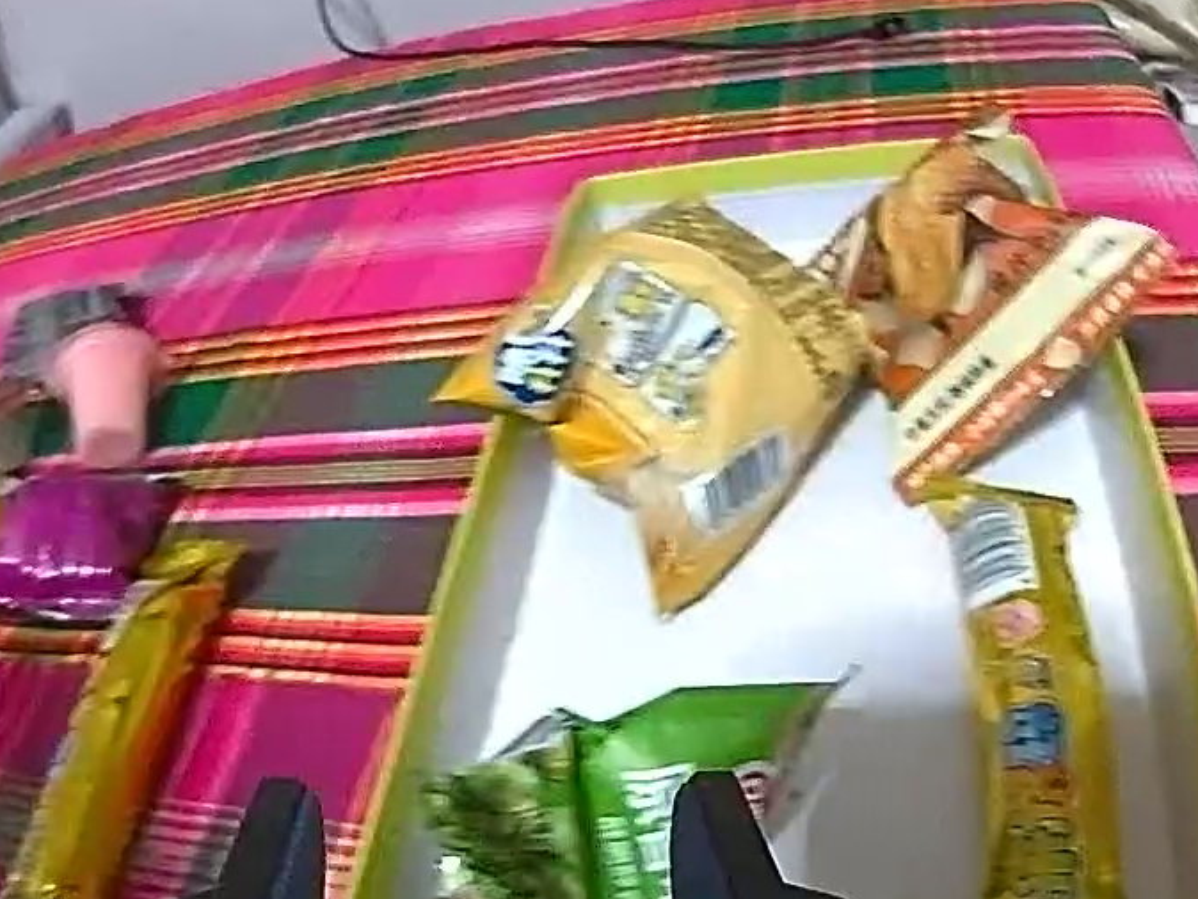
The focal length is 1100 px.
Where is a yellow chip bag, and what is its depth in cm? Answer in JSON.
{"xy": [686, 366], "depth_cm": 25.2}
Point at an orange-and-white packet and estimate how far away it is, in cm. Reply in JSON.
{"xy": [983, 294], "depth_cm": 23.4}
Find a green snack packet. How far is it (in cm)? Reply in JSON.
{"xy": [548, 832], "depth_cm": 16.5}
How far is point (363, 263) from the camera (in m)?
0.437
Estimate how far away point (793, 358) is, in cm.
24.5
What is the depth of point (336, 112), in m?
0.593
